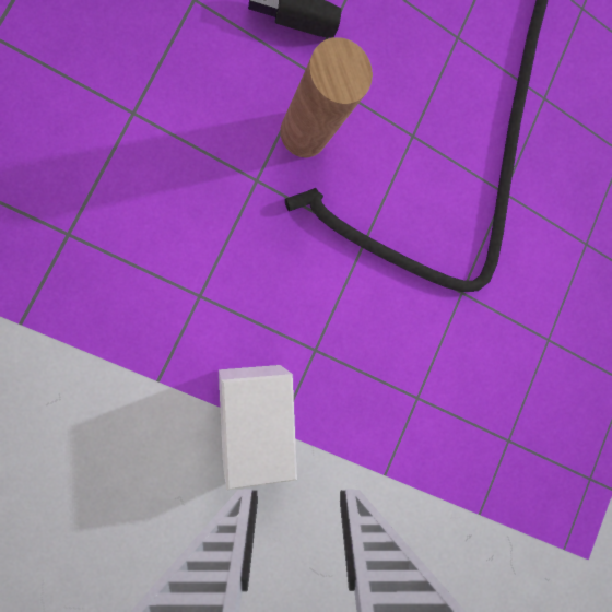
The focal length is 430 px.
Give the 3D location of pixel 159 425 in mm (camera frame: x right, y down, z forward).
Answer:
(-60, 49, 177)

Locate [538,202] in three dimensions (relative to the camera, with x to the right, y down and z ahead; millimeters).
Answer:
(118, -52, 220)

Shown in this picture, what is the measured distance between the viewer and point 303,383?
7.52 inches

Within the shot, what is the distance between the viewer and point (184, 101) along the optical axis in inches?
7.05

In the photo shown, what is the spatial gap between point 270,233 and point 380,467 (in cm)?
11.7

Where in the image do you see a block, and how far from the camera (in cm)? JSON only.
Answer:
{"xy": [257, 426], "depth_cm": 15.8}

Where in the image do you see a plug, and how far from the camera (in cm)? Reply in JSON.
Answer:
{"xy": [302, 14], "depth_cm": 18.0}

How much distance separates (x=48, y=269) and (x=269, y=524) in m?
0.14

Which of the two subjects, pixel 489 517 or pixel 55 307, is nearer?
pixel 55 307

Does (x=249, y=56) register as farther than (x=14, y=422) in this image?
Yes

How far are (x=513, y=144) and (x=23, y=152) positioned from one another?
0.700 feet

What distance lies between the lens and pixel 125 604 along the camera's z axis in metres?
0.17

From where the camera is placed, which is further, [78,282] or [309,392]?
[309,392]

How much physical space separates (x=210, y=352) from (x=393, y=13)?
176mm

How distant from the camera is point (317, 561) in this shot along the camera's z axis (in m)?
0.19

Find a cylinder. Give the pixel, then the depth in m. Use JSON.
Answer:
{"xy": [326, 95], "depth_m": 0.139}

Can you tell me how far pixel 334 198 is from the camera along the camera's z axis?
195 millimetres

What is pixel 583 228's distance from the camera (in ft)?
0.74

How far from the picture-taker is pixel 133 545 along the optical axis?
0.17 meters

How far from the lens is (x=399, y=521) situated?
202 millimetres
